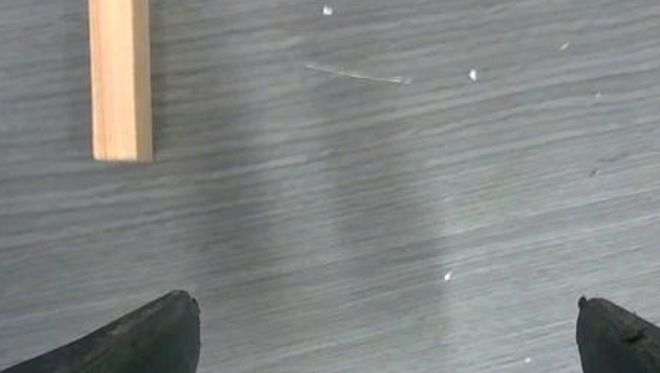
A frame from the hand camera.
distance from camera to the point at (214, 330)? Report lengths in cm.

The point at (214, 330) has a depth from the camera of 22.0 centimetres.

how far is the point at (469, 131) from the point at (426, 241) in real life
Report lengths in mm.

In the real scene, the point at (426, 241) and the point at (469, 131) are separated by 42 millimetres, point to point.

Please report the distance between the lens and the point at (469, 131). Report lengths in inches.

From where the picture was taken, the point at (469, 131) is about 8.9 inches away.

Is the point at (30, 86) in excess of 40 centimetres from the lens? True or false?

False

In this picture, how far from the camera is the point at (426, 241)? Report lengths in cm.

The depth of the point at (426, 241) is 22.6 centimetres.

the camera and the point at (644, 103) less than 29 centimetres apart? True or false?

True

